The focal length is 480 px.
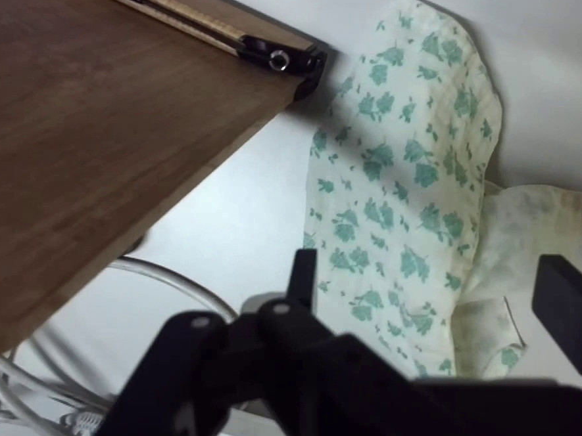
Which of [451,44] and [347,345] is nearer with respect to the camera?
[347,345]

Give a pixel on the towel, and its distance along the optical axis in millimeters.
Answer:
(403, 178), 309 millimeters

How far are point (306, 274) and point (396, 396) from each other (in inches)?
2.50

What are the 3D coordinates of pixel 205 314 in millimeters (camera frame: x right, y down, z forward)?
(-20, 23, 118)

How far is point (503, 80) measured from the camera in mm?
305

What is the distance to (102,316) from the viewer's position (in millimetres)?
393

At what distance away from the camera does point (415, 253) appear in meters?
0.311

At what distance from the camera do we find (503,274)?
322mm

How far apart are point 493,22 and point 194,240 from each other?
0.255m

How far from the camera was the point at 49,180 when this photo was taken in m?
0.166

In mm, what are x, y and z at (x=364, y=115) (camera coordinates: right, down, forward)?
(49, -68, 316)

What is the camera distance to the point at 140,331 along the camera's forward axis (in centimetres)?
38.8

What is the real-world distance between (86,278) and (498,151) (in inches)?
10.58

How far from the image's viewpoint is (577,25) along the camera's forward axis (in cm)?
28.9

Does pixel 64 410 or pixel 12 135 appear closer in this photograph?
pixel 12 135

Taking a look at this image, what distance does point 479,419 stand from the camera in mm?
83

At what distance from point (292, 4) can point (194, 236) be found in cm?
17.5

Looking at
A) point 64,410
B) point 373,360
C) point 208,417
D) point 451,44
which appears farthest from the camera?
point 64,410
